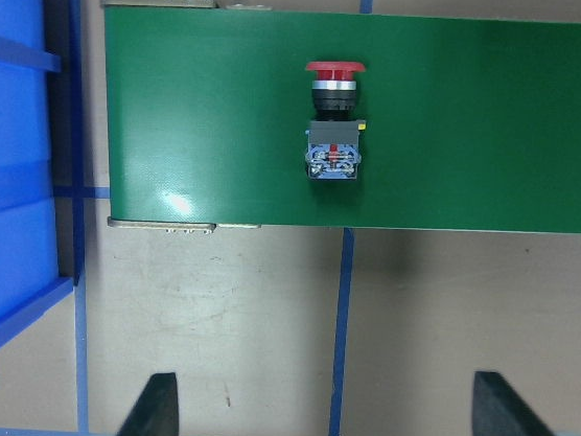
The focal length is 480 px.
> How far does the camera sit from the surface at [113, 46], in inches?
I'd estimate 13.2 in.
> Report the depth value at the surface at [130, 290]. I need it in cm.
Maybe 44.1 cm.
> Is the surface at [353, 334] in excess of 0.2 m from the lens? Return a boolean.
True
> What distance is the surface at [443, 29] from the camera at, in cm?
The depth is 33.4 cm.
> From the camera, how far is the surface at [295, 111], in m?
I'd estimate 0.344 m.
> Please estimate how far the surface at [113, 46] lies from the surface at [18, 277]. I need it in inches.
approx 7.3 in
